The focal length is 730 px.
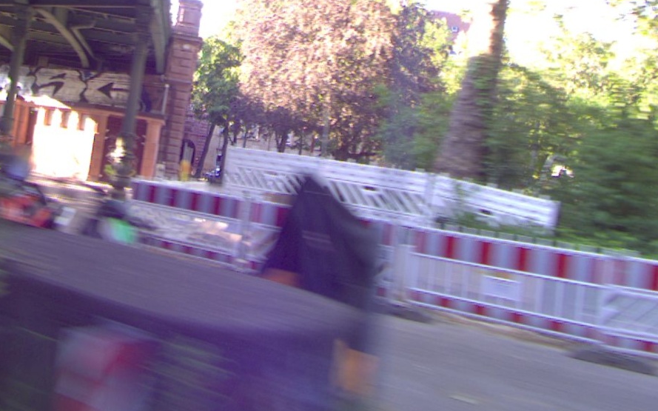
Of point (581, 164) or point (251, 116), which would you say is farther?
point (251, 116)

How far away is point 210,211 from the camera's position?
10235 mm

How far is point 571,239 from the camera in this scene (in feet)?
39.7

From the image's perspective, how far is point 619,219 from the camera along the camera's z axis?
12534mm

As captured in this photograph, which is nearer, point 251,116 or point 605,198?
point 605,198

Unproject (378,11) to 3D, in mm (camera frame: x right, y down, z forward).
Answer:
(2281, -8742, 34218)

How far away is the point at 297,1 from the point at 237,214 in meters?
28.8

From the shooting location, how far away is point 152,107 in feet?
95.8

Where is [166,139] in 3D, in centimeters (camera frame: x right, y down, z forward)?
(-667, -258, 2933)

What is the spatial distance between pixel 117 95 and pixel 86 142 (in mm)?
4211

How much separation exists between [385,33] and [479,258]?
28827 mm

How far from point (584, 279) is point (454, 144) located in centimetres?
706

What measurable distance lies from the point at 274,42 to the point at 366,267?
33.8 m

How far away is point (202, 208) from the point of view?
1029cm

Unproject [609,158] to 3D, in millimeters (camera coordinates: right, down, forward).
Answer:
(4417, -745, 12275)

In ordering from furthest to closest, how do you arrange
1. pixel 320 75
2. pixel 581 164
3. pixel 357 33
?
pixel 357 33
pixel 320 75
pixel 581 164

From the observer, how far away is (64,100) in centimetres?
3135

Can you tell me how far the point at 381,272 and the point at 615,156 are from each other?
9509mm

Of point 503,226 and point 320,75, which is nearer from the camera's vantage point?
point 503,226

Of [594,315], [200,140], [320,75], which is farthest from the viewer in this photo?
[200,140]

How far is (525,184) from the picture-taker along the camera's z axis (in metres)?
14.9

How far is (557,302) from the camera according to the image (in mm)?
11634

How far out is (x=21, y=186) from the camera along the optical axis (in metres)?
5.90
